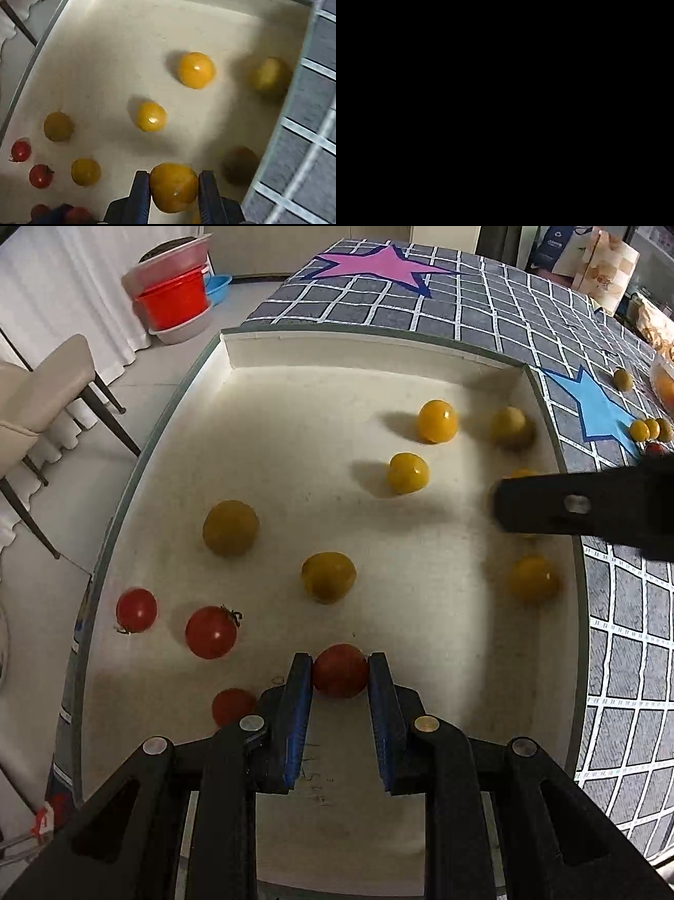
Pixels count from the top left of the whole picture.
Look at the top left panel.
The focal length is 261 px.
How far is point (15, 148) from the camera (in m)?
0.216
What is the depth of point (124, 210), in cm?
8.9
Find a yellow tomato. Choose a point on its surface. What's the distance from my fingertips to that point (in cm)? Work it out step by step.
Where the fingertips would meet: at (174, 185), depth ≈ 12.9 cm
Yellow tomato: at (173, 188), depth ≈ 11.0 cm
Ahead = object depth - fingertip depth = 11.0 - 12.9 = -1.9 cm
Right of the fingertips ≈ -0.1 cm
Down from the fingertips ≈ -0.4 cm
Total distance = sqrt(ahead^2 + right^2 + down^2) = sqrt((-1.9)^2 + (-0.1)^2 + (-0.4)^2) = 1.9 cm
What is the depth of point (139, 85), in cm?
19.5
